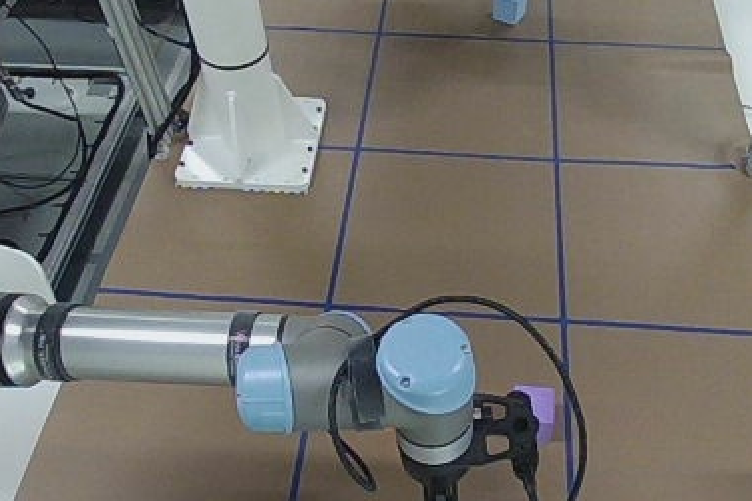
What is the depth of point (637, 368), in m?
1.178
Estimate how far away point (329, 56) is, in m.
1.646
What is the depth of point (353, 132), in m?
1.508
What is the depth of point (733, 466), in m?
1.085
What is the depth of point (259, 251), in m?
1.314
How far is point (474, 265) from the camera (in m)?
1.302
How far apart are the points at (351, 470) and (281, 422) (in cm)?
49.6
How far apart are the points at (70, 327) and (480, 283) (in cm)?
71.9
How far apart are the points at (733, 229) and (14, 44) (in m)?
3.031
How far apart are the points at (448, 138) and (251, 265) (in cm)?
49.1
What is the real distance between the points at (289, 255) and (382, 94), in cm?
48.4
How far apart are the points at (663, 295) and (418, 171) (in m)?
0.523
